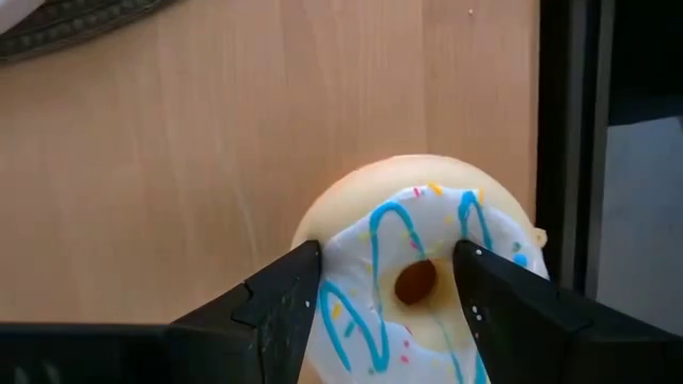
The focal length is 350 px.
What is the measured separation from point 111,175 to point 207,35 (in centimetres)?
5.1

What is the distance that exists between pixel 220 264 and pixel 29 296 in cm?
5.4

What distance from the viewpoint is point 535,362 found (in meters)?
0.06

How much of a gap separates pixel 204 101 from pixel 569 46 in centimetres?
13.9

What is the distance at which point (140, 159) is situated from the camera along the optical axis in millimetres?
103

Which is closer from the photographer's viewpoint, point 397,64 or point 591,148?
point 397,64

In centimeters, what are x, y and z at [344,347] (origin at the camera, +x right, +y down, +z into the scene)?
(0.0, 4.5, 10.3)

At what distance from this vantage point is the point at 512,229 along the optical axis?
0.329 ft

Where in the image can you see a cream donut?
(421, 271)

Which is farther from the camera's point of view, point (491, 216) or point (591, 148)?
point (591, 148)

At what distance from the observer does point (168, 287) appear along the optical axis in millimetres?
110

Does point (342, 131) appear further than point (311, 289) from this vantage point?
Yes

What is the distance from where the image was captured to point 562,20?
0.14 m

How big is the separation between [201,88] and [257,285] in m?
0.07

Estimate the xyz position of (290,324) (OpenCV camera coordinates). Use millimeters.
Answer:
(-11, 26, 70)

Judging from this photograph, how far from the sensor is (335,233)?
0.328 feet

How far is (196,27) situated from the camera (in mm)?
103

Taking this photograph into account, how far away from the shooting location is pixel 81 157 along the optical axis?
9.9 cm
